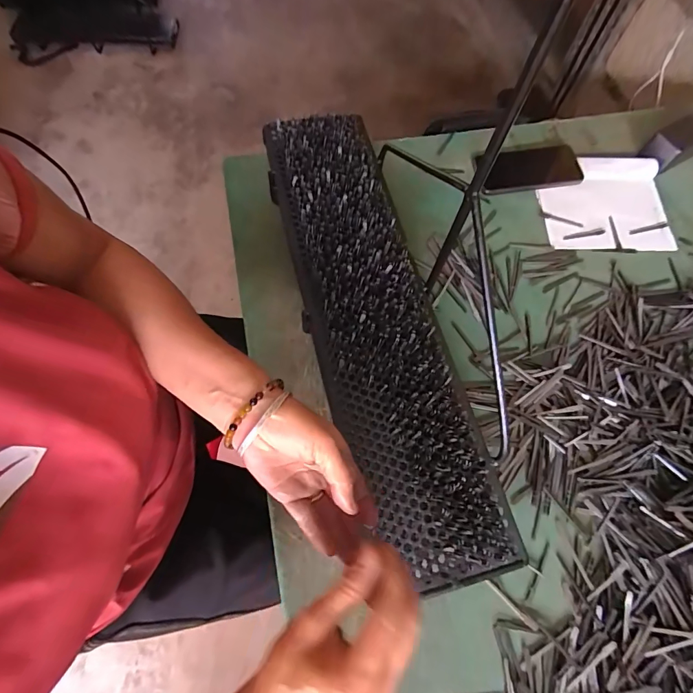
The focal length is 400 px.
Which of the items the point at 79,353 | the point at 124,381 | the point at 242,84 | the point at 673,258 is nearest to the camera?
the point at 79,353

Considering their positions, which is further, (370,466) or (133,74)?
(133,74)

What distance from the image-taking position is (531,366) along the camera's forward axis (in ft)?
1.687

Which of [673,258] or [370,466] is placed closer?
[370,466]

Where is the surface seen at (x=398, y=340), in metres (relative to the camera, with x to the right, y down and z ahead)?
(0.057, -0.006, 0.435)

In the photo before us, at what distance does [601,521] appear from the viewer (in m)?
0.446

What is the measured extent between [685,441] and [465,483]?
11.71 inches

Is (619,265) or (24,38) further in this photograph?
(24,38)

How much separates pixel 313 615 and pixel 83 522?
0.160 meters

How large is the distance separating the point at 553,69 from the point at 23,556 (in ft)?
5.689

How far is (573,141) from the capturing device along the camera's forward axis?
673mm

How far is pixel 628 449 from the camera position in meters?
0.469

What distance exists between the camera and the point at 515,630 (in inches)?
15.88

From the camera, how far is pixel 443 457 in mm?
389

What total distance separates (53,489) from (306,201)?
15.50 inches

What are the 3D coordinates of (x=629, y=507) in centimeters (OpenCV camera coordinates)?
(31.9, 18.1, 44.7)

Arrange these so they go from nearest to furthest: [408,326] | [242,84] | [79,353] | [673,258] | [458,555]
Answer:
[79,353] → [458,555] → [408,326] → [673,258] → [242,84]

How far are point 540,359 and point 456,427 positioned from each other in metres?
0.192

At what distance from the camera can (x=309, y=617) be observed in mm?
253

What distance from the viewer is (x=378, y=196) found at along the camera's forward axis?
1.673 ft

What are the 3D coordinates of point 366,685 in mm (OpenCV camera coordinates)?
(11, 191, 223)

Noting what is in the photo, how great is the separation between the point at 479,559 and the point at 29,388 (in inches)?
14.65

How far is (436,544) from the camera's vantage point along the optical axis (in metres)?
0.369
